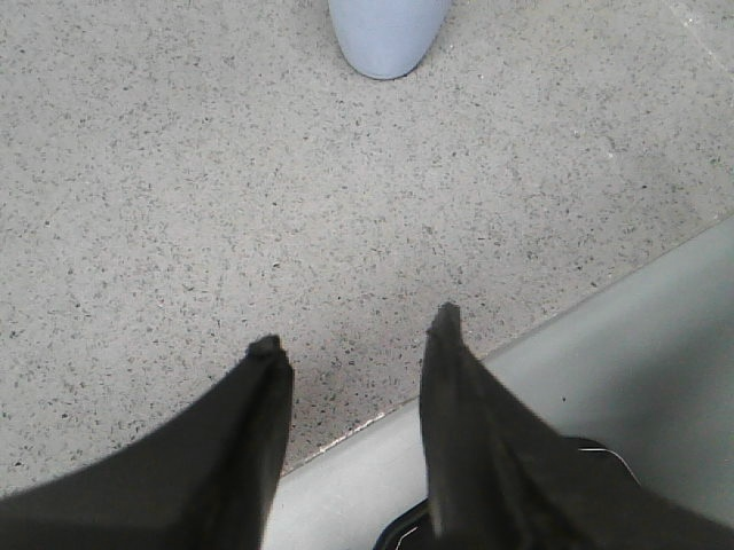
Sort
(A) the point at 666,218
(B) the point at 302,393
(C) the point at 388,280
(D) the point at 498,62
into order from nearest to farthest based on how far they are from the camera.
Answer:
(B) the point at 302,393
(C) the point at 388,280
(A) the point at 666,218
(D) the point at 498,62

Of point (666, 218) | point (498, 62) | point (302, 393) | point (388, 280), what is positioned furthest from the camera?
point (498, 62)

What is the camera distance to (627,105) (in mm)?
358

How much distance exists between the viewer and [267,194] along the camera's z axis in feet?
1.072

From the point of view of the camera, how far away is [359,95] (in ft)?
1.155

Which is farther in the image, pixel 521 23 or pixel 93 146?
pixel 521 23

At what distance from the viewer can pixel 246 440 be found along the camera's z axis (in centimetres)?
8.5

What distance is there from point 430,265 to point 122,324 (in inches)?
6.62

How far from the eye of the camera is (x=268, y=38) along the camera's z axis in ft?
1.195

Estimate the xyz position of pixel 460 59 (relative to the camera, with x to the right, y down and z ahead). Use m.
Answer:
(0.060, -0.123, 0.365)

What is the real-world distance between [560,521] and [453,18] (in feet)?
1.193

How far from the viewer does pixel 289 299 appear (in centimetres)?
30.6

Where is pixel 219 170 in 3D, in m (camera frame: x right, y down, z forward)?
(-0.087, -0.047, 0.331)

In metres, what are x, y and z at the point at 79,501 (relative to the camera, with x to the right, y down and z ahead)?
(-0.031, 0.027, 0.062)

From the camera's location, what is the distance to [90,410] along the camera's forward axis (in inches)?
11.10

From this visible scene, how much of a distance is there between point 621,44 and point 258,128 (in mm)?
244

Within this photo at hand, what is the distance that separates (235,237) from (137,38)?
0.502 feet

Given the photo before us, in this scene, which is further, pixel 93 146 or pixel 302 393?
pixel 93 146

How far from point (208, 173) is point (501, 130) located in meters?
0.179

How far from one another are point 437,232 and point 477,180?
0.138 feet

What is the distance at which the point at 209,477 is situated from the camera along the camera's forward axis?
2.71 inches

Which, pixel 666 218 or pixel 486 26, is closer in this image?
pixel 666 218

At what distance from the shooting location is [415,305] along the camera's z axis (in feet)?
1.010
